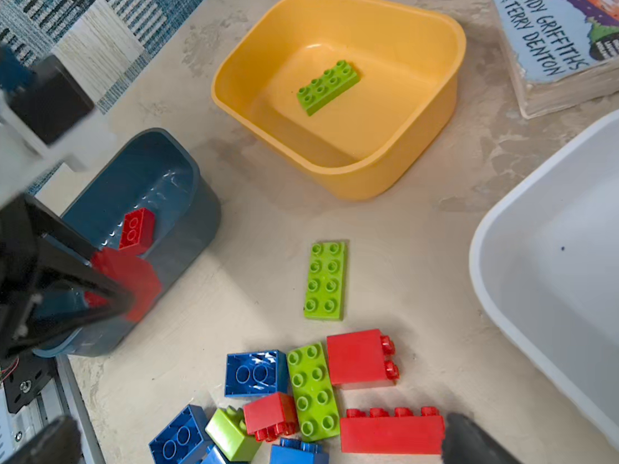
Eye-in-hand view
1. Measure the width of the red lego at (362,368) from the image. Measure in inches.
1.7 inches.
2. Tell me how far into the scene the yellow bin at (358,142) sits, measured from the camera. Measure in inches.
15.1 inches.
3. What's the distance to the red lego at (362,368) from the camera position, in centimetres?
26.5 centimetres.
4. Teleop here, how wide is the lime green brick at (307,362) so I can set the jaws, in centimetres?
3.1 centimetres.
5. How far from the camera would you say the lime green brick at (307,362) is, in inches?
11.7 inches.
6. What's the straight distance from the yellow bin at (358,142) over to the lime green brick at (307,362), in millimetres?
210 millimetres.
